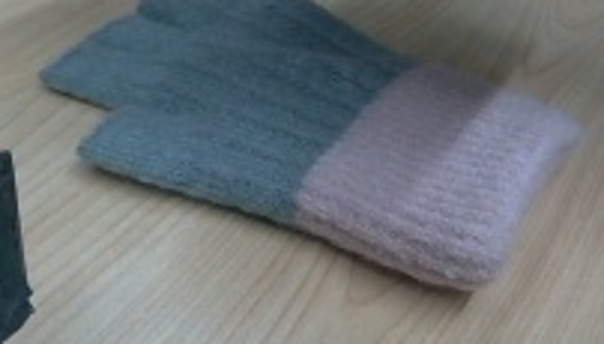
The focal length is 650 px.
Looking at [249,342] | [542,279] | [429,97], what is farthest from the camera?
[429,97]

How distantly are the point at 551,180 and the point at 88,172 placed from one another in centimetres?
13.7

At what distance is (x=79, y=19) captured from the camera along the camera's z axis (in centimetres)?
25.0

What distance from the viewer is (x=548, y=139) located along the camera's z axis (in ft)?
0.603

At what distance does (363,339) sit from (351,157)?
49 millimetres

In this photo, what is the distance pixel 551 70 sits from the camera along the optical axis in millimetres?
246

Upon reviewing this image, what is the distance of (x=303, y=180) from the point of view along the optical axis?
16.8 cm

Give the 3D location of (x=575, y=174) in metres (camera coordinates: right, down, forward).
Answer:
(0.083, 0.001, 0.200)

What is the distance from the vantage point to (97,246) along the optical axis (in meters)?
0.164

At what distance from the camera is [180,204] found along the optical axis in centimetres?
17.8

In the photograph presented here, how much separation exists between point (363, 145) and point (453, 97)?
0.037 m

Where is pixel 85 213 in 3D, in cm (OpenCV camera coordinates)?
(-5.8, 1.1, 17.3)

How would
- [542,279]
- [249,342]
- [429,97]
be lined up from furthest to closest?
[429,97] → [542,279] → [249,342]

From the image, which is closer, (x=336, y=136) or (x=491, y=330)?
(x=491, y=330)

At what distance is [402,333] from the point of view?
15.2 cm

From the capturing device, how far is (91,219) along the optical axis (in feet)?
0.561

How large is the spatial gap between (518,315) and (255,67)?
4.30 inches

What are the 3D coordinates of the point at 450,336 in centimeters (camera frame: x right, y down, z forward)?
(3.4, 3.8, 15.3)

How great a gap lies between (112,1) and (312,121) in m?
0.122

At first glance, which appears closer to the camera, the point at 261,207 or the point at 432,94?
the point at 261,207

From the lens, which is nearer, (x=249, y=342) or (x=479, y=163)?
(x=249, y=342)

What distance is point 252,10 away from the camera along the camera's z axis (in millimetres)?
241

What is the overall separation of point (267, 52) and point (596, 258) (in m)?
0.118
